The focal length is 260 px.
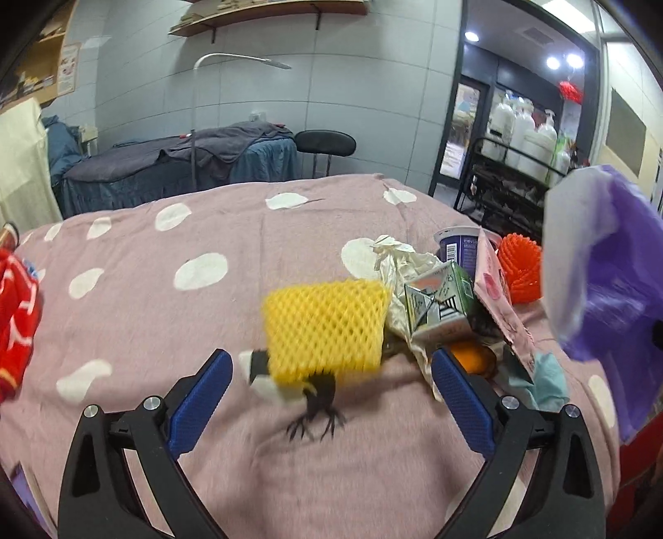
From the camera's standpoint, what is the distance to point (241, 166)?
0.790 m

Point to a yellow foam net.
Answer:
(327, 328)

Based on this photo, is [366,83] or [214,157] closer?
[214,157]

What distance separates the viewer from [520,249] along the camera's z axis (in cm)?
21.8

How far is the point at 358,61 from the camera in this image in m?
0.939

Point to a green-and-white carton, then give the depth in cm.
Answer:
(439, 307), 15.9 cm

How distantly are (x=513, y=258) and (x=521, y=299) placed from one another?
0.158 feet

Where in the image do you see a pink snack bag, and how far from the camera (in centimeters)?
(493,290), 14.5 centimeters

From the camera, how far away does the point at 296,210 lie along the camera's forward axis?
0.369 meters

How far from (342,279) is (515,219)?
70.4 cm

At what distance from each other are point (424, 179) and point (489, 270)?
50.34 inches

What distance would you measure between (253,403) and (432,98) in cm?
140.9

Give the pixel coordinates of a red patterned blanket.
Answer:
[17,307]

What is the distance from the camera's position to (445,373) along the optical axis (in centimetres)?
9.6

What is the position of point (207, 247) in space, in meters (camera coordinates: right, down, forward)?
(-0.162, -0.041, 0.301)

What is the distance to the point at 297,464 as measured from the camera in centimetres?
12.2

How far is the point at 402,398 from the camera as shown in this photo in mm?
158

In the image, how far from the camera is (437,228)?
0.356m

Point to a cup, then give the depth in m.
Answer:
(456, 245), 0.266 m

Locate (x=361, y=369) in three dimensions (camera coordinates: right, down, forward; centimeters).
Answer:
(1.6, 5.1, 13.7)

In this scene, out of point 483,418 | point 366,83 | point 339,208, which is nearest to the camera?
point 483,418

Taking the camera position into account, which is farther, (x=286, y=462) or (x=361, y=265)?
(x=361, y=265)

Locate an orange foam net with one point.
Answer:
[520, 274]
